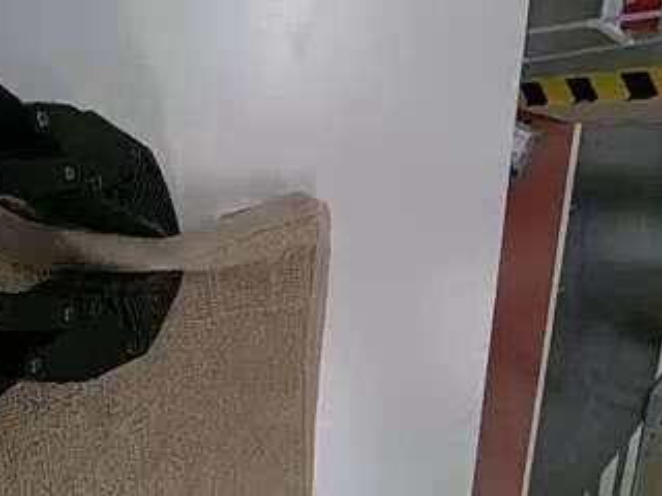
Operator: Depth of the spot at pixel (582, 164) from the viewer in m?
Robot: 2.9 metres
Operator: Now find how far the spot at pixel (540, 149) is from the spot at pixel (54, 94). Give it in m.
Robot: 2.6 metres
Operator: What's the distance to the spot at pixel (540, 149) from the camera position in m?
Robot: 2.4 metres
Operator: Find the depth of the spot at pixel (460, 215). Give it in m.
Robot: 0.4 metres
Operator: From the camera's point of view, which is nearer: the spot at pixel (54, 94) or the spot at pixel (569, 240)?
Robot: The spot at pixel (54, 94)
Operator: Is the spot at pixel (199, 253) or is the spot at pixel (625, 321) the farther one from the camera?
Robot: The spot at pixel (625, 321)
